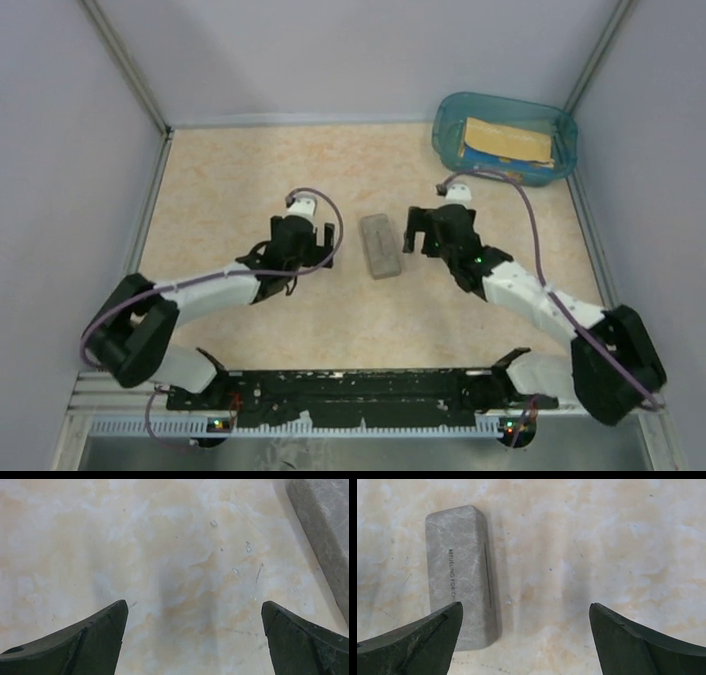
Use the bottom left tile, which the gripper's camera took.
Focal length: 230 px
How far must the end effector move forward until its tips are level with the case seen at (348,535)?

0.063 m

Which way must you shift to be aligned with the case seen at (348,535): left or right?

Right

